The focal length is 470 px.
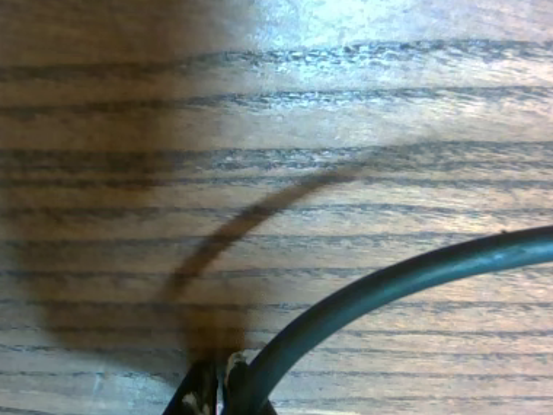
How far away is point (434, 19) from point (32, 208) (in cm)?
7.3

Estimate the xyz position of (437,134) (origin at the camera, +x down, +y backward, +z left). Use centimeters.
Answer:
(-1.3, -8.6, -2.8)

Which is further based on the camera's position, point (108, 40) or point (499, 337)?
point (499, 337)

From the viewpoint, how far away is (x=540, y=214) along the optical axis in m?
0.097

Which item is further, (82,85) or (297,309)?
(297,309)

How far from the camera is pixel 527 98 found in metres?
0.087

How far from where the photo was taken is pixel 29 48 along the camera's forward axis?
0.220 feet

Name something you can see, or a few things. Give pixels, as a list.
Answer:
- cable (454, 264)

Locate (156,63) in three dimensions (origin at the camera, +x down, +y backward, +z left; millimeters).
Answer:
(-22, -72, 19)

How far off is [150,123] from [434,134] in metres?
0.049

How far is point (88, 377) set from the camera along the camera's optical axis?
0.291 feet

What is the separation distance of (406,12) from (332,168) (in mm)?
27

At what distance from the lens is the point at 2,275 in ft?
0.256

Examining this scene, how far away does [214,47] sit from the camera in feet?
0.240

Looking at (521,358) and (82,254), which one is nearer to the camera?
(82,254)

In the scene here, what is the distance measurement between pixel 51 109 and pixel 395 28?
0.183ft

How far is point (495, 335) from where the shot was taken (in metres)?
0.105

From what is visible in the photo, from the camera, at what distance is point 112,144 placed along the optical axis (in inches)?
2.94
